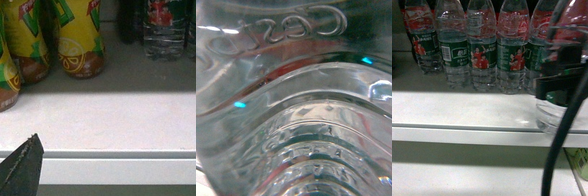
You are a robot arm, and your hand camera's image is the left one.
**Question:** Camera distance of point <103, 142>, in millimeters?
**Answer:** About 306mm.

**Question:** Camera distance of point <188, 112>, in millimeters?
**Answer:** About 338mm.

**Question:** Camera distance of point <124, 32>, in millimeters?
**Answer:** About 502mm.

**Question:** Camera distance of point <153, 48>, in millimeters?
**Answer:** About 446mm.

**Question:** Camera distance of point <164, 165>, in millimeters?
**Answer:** About 280mm.

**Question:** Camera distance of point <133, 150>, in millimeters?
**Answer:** About 293mm.

